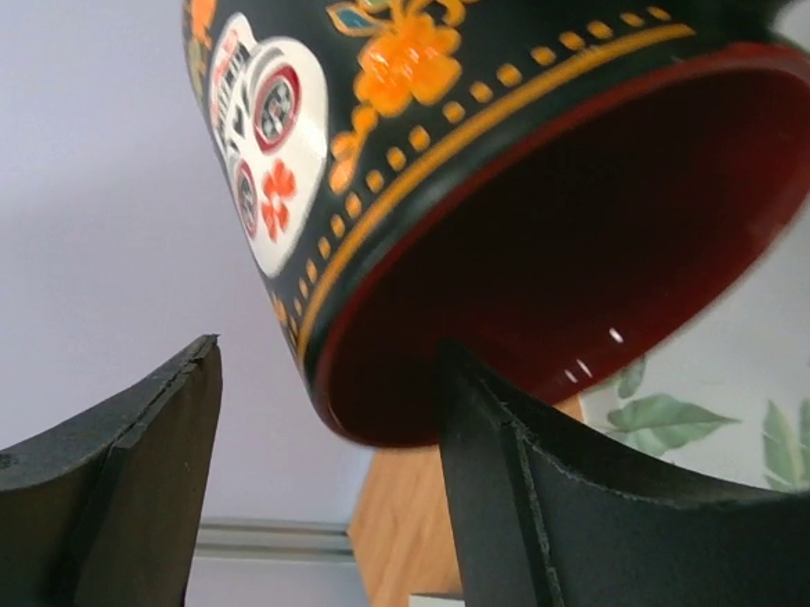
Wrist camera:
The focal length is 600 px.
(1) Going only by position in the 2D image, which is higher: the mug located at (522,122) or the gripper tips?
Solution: The mug located at (522,122)
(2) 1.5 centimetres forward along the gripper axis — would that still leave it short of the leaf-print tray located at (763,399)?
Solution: Yes
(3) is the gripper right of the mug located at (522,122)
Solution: No
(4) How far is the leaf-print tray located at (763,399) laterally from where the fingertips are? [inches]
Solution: Right: 7.1 inches
